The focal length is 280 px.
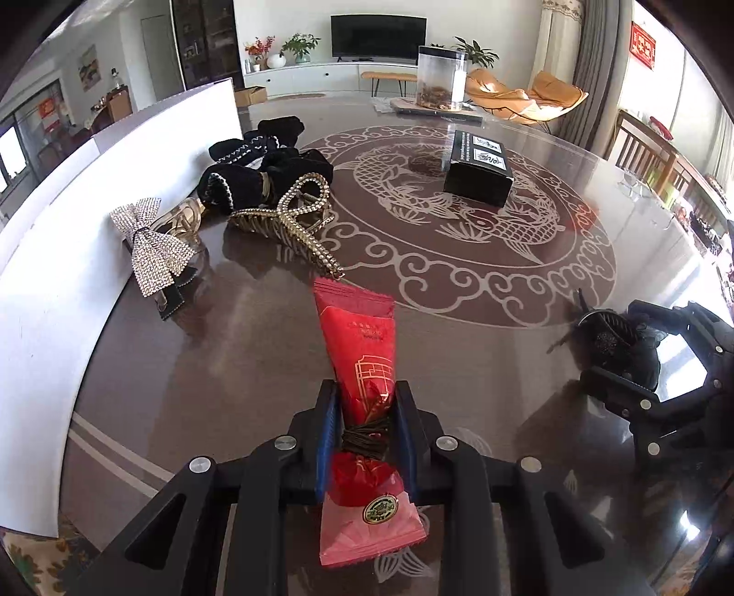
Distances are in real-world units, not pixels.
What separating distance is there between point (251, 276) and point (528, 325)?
0.179 meters

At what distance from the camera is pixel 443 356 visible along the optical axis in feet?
0.465

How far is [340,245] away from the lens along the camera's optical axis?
0.186m

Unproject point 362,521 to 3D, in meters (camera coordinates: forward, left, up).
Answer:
(0.077, -0.001, -0.068)

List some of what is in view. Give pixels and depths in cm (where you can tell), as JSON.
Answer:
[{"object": "red snack packet", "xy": [363, 339], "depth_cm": 11.5}, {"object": "clear jar", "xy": [442, 78]}, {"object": "black box", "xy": [480, 170], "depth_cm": 19.8}, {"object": "rhinestone bow", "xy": [154, 243], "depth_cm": 13.2}, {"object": "white board", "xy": [92, 193]}]

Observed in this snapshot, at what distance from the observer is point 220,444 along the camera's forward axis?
115 mm

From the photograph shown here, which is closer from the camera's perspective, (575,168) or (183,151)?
(183,151)

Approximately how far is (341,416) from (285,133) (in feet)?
0.895

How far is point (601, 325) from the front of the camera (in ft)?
0.461

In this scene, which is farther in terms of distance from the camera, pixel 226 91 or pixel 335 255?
pixel 226 91

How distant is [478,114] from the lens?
384 mm

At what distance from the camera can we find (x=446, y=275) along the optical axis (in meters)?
0.172

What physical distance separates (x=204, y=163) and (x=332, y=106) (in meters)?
0.288

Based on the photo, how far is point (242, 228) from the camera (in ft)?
0.625

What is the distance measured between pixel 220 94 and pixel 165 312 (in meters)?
0.277

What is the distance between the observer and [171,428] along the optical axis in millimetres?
117

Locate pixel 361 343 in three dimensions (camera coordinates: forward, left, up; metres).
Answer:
(0.114, -0.001, -0.010)

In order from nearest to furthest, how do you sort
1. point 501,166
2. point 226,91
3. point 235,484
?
point 235,484 → point 501,166 → point 226,91
